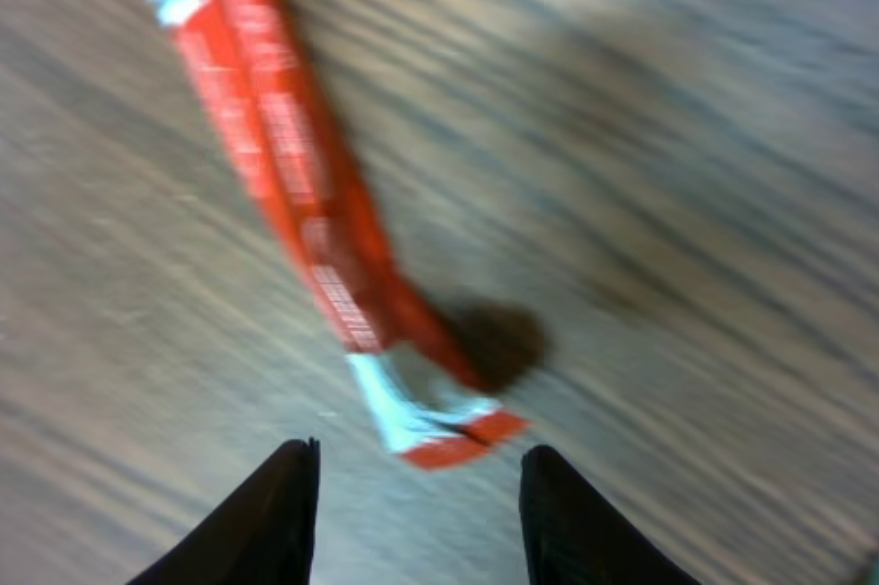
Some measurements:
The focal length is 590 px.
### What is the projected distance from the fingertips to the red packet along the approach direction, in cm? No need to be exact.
2 cm

